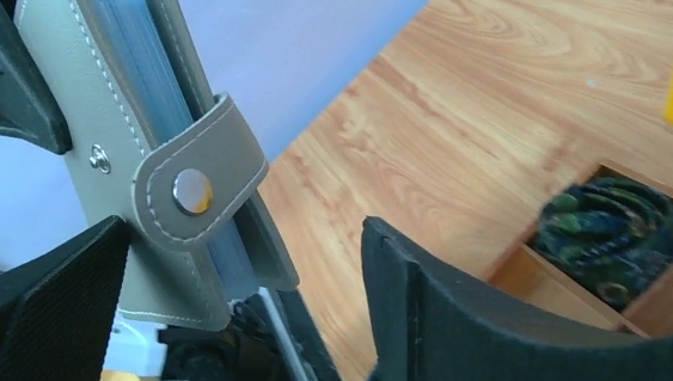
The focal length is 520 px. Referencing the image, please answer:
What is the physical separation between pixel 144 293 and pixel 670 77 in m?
0.470

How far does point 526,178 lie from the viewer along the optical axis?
0.490 metres

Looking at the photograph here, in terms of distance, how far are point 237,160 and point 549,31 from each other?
1.711ft

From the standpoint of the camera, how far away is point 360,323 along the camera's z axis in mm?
521

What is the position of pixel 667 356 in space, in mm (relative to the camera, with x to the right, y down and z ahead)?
(26, 13, 46)

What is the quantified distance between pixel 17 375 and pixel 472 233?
0.452 metres

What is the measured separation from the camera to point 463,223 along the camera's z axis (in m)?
0.507

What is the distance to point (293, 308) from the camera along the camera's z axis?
23.26 inches

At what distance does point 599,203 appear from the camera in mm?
370

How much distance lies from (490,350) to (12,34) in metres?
0.155

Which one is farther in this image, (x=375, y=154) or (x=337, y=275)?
(x=375, y=154)

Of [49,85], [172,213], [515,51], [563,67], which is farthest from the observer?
[515,51]

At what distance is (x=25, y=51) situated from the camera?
0.468 feet

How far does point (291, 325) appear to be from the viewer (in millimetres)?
581

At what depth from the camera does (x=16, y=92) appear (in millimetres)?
148

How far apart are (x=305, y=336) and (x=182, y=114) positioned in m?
0.466

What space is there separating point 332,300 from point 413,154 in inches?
7.19

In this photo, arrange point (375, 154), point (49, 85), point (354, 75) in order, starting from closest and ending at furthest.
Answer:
point (49, 85) → point (375, 154) → point (354, 75)

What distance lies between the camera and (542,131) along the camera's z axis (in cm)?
50.5

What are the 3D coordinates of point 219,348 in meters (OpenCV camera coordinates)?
(-0.106, 0.141, 0.458)

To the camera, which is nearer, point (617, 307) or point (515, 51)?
point (617, 307)

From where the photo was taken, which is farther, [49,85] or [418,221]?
[418,221]

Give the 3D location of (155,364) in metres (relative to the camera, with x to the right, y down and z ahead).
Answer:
(-0.158, 0.153, 0.439)
